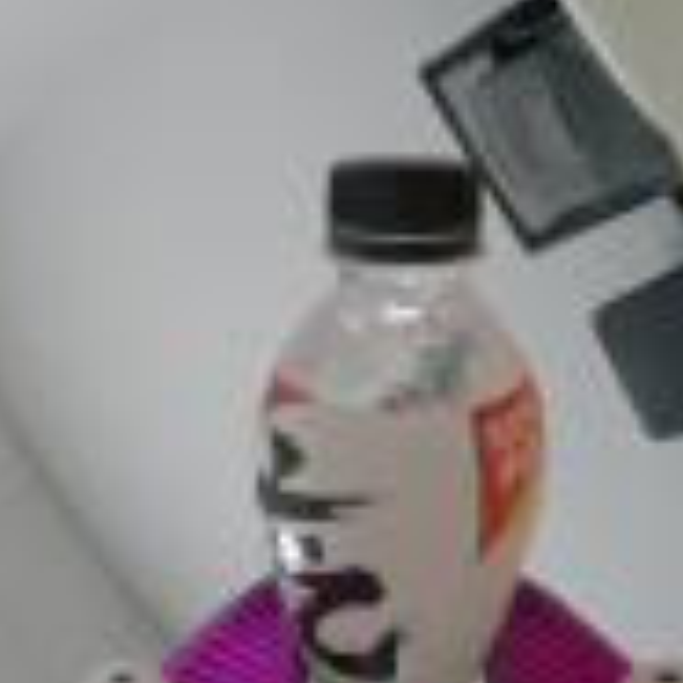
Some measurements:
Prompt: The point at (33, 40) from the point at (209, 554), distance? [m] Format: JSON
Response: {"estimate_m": 1.60}

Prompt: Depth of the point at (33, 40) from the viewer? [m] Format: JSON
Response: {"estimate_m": 1.31}

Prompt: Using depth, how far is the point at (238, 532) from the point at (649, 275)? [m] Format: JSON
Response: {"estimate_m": 1.41}

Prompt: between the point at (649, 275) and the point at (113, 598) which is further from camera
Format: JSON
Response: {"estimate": "point at (113, 598)"}

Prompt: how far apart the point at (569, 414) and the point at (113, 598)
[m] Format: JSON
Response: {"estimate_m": 1.63}

